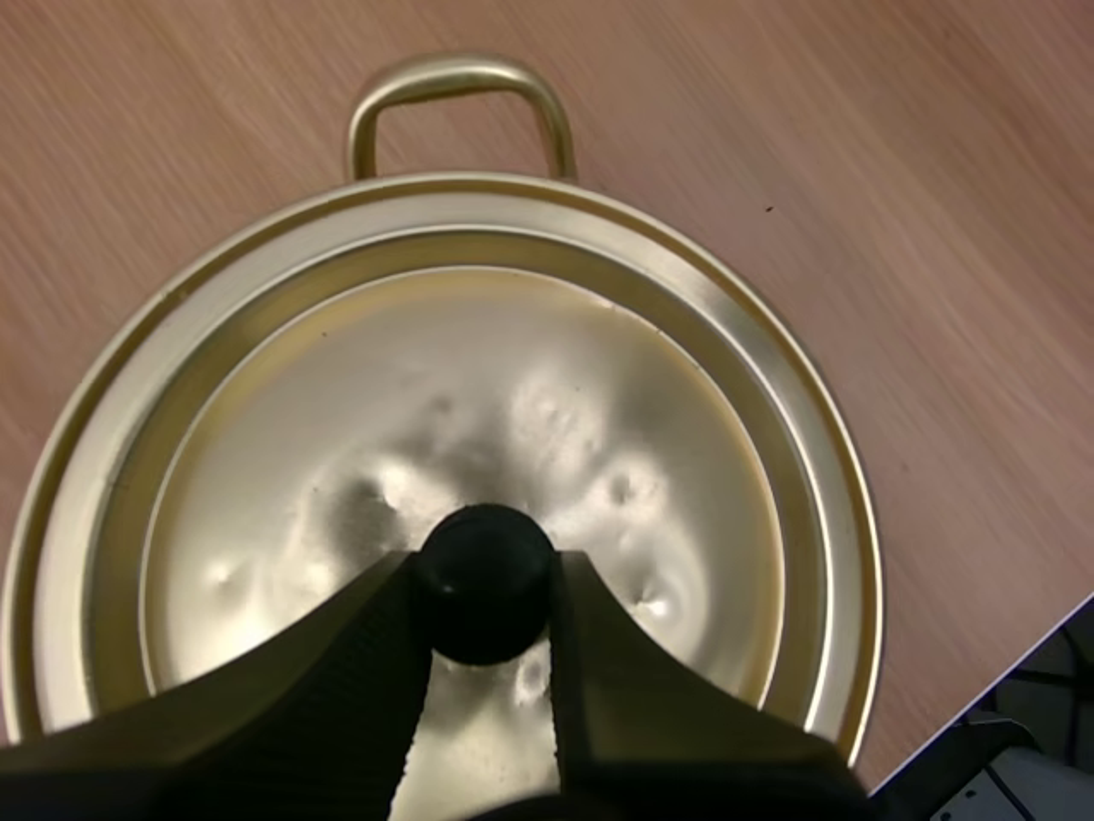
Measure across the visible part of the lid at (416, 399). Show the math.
Real size ≈ 16.0 cm
Opposite edges: (79, 391), (836, 411)
Size in the image = sqrt((836 - 79)^2 + (411 - 391)^2) = 757 px
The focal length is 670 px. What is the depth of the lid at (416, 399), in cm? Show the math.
Depth = focal length * real size / size in the image = 670 * 16.0 / 757 = 14.2 cm
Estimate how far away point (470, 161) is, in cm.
23.9
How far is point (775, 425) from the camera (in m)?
0.152
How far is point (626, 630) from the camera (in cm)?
8.8
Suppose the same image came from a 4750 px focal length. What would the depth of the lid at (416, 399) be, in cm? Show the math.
Depth = focal length * real size / size in the image = 4750 * 16.0 / 757 = 100.4 cm
